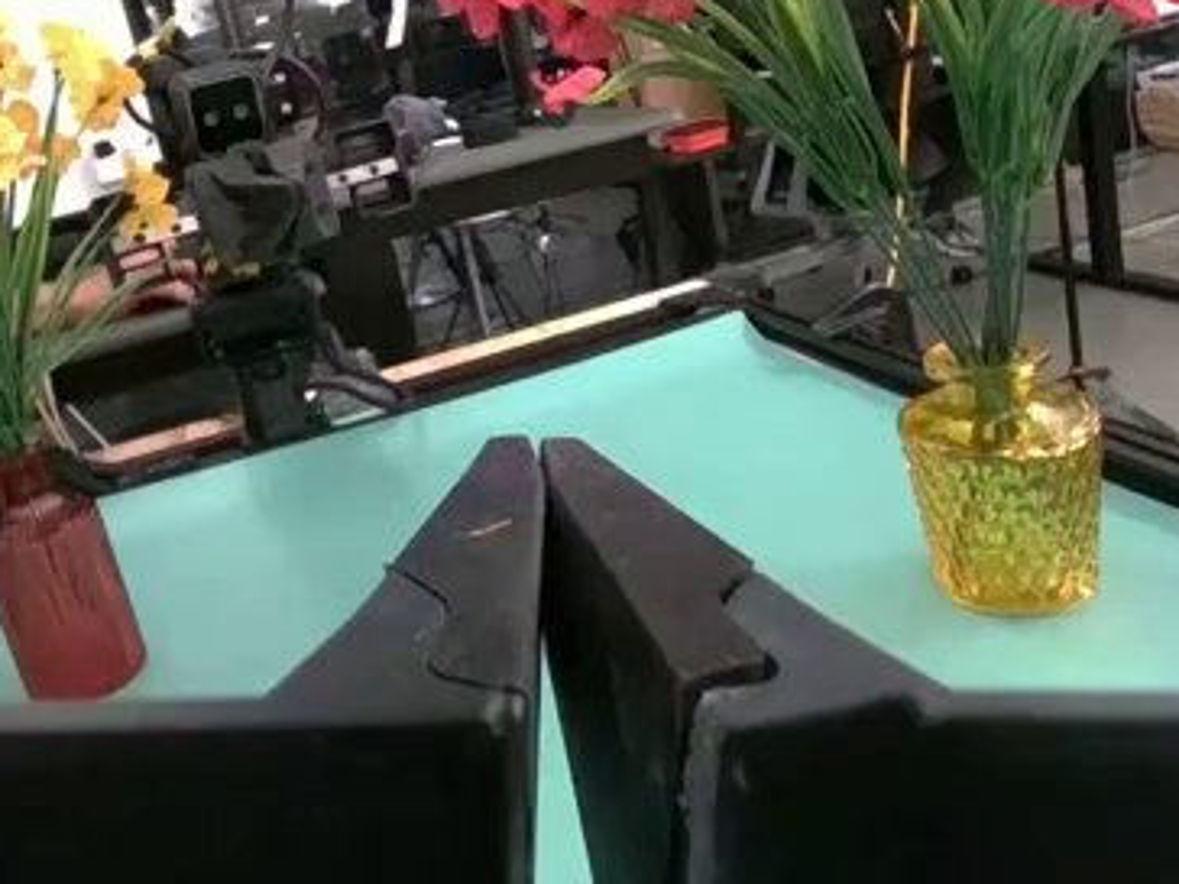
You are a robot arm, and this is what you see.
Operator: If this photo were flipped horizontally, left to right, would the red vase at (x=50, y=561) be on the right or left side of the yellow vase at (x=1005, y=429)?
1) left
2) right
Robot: 2
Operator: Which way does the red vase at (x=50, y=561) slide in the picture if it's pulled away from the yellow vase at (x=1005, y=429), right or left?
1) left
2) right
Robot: 1
